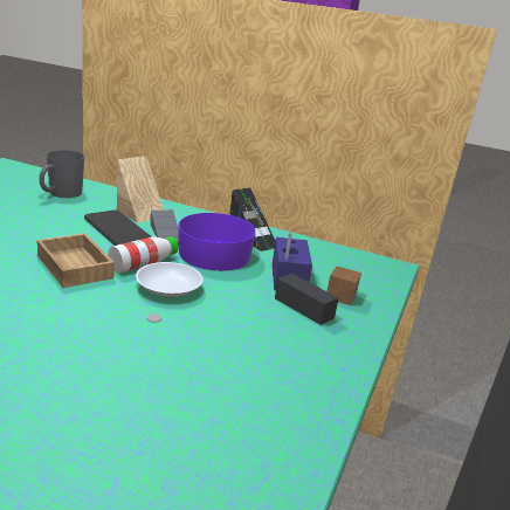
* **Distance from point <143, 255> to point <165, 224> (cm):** 16.8 cm
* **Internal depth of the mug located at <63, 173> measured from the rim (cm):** 7.6 cm
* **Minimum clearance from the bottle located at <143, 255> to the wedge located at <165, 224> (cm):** 4.9 cm
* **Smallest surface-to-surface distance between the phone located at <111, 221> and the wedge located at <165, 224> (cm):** 1.0 cm
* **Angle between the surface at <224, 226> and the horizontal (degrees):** 86°
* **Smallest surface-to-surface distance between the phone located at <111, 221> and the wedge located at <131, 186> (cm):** 0.8 cm
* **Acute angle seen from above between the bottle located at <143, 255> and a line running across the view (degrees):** 44°
